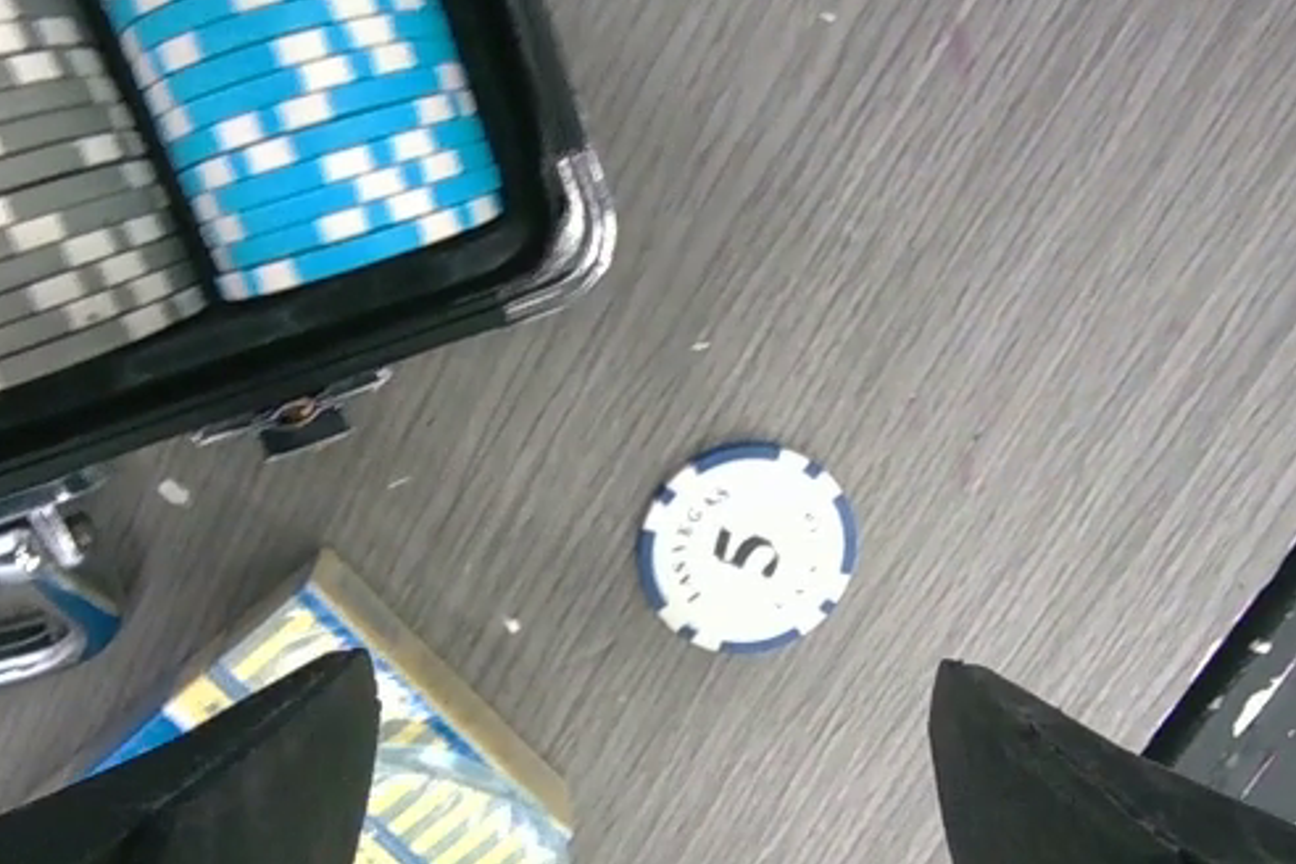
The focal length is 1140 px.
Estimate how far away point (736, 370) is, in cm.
20.0
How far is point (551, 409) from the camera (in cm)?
19.8
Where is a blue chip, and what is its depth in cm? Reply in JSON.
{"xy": [749, 517], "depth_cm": 20.6}
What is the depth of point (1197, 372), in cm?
21.1
